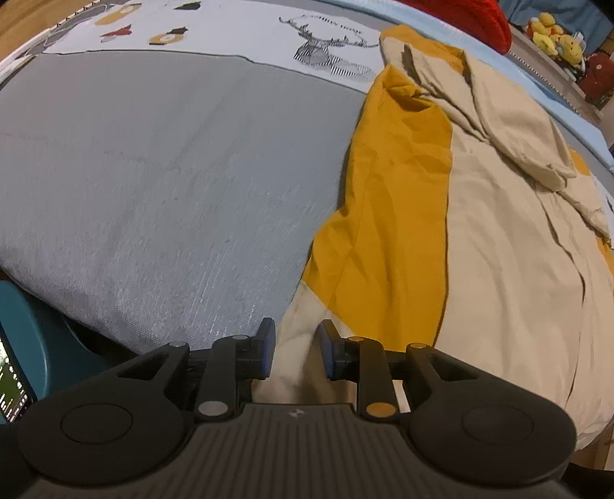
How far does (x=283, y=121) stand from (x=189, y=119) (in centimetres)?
9.4

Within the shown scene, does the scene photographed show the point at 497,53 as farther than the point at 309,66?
Yes

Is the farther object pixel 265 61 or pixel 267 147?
pixel 265 61

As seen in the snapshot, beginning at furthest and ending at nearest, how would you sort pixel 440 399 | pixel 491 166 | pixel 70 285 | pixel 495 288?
pixel 491 166 > pixel 495 288 > pixel 70 285 > pixel 440 399

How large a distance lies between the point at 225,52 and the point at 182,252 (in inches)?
11.92

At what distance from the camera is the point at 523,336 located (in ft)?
0.63

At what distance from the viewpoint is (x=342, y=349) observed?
4.05 inches

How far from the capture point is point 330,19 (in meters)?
0.43

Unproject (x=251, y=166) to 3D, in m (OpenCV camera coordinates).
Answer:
(-0.041, -0.075, 0.230)

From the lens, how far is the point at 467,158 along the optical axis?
0.26 metres

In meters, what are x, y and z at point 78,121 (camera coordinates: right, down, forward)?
(-0.252, -0.152, 0.222)

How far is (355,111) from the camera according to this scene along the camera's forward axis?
0.29 meters

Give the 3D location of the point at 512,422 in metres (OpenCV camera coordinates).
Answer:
(0.050, 0.039, 0.044)

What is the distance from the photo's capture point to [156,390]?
6.1cm

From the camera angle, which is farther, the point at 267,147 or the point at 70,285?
the point at 267,147

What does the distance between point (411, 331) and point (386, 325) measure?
0.78 inches

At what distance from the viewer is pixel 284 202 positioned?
0.22 metres

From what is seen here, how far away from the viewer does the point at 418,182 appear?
0.24m

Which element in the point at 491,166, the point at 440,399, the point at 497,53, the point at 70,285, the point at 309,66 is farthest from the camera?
the point at 497,53

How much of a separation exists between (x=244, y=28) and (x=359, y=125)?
313 millimetres

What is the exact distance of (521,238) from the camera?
0.760 ft

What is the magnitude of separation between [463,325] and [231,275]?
0.580 ft

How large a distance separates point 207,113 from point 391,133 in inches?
7.44
